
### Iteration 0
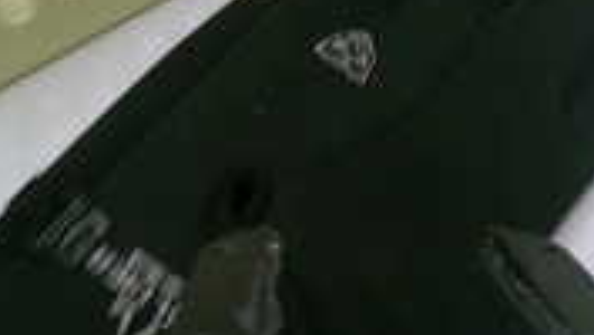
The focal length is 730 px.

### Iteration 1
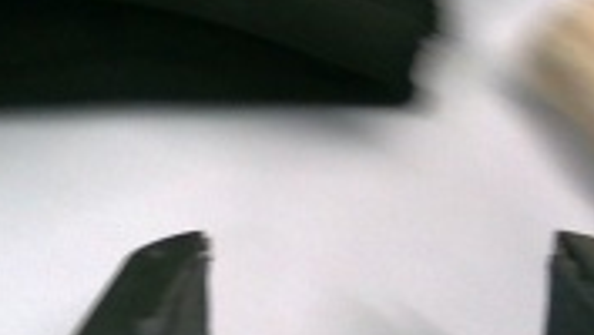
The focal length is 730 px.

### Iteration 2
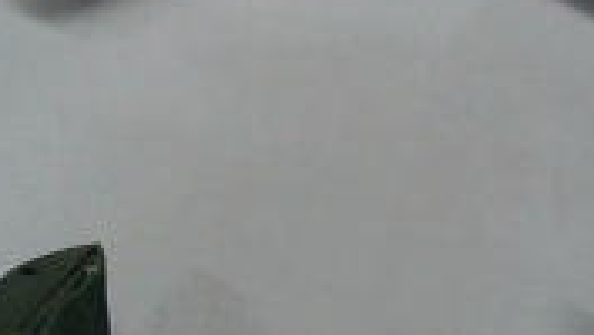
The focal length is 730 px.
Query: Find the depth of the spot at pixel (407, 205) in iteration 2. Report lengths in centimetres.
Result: 12.3
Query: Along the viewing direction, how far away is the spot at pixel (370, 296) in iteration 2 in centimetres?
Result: 11.4
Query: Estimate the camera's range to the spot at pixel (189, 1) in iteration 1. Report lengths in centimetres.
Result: 14.7
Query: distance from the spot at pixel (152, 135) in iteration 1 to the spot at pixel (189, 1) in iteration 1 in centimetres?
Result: 3.2
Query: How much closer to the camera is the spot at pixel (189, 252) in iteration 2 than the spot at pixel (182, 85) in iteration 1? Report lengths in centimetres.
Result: 4.7
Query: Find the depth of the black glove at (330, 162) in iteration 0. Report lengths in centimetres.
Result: 16.5
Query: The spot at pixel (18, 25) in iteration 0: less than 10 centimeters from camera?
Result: nope
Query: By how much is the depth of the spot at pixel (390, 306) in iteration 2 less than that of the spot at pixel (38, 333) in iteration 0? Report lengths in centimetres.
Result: 2.9
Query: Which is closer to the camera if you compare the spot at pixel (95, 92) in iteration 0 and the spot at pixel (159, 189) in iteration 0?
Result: spot at pixel (159, 189) in iteration 0
